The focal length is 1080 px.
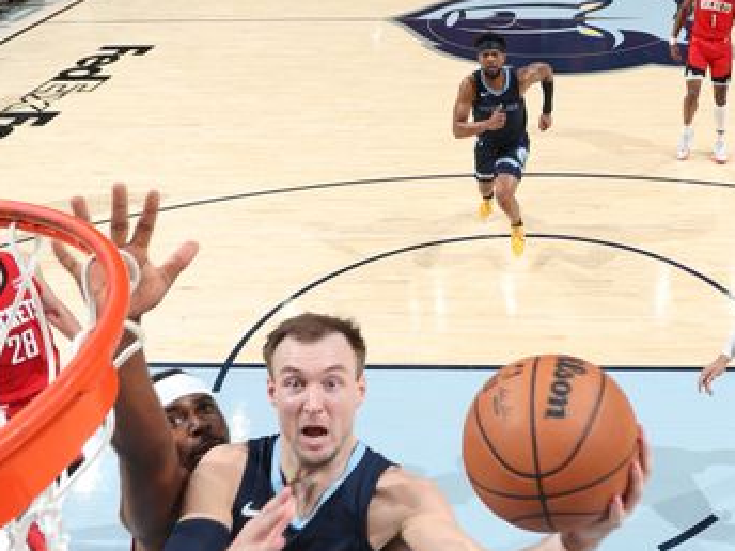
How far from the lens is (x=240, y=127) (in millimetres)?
10551

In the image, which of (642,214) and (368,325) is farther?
(642,214)

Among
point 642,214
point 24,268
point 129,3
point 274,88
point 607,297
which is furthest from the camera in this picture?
point 129,3

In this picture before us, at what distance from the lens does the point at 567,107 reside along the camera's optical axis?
10.6 m

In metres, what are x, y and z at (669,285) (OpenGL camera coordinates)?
(2.00, -0.06, -6.97)

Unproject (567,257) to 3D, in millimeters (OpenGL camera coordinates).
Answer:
(1396, 127, -7454)

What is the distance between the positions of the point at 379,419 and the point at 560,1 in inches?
408

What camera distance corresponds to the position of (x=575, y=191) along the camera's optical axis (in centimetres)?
862

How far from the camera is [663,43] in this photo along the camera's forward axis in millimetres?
12555

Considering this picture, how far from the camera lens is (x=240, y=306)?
23.2 ft

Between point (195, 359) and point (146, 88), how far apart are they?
6042 mm

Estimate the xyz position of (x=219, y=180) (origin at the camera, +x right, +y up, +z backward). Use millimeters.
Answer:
(-1199, 764, -9271)

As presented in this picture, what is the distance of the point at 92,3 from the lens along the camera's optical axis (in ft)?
52.6

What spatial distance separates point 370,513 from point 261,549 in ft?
1.46

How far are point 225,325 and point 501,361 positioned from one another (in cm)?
179

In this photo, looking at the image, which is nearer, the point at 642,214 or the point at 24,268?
the point at 24,268

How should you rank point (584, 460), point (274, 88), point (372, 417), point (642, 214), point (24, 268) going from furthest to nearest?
point (274, 88), point (642, 214), point (372, 417), point (24, 268), point (584, 460)

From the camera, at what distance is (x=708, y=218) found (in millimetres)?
7936

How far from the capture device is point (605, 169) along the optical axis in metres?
9.01

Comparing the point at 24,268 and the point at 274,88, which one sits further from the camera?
the point at 274,88

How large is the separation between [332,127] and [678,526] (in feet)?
21.2

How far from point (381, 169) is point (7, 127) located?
12.7 ft

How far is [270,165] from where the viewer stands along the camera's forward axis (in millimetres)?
9545
